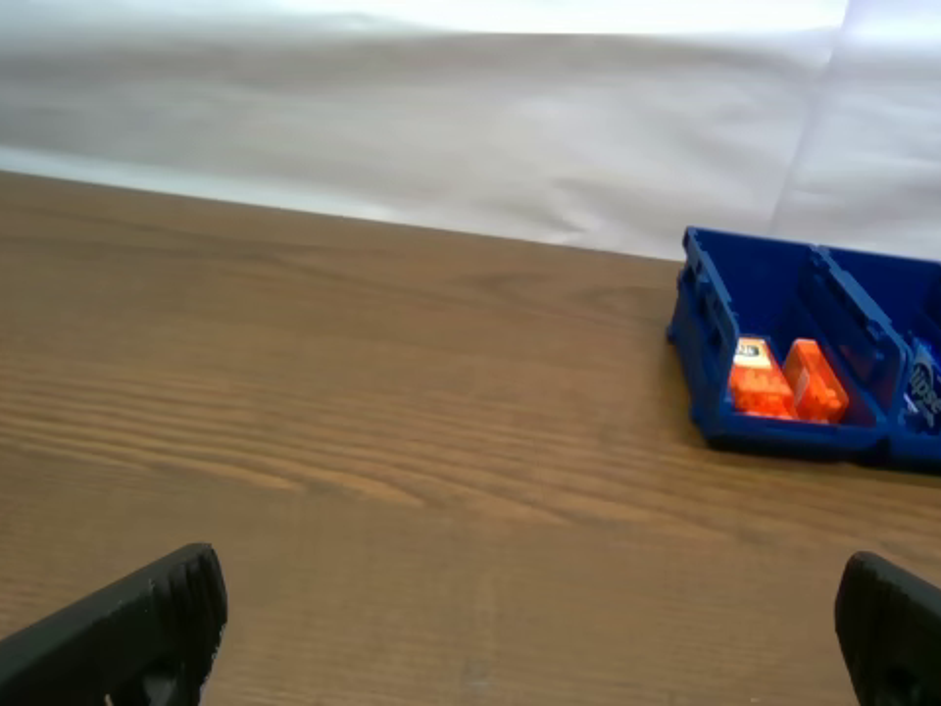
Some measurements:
Q1. Under 20 centimetres from my fingertips to the tray at (885,436)? Answer yes or no.
A1. no

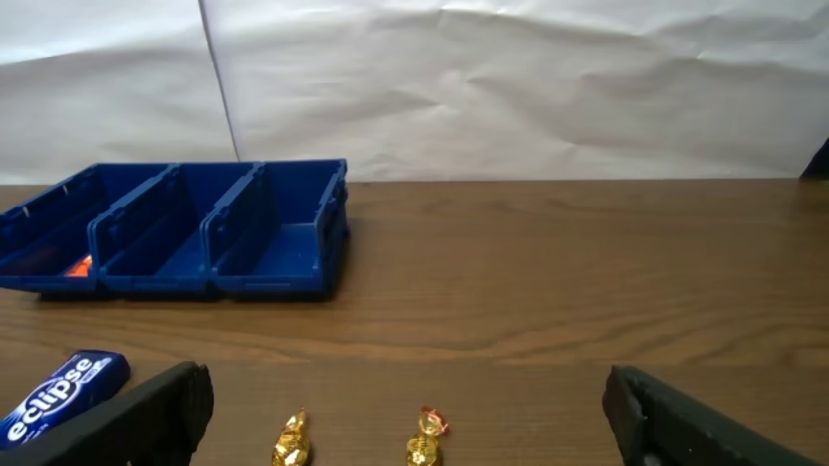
Q2. Under 69 centimetres from my fingertips to the blue tray at (279,240)? Answer yes or no.
A2. yes

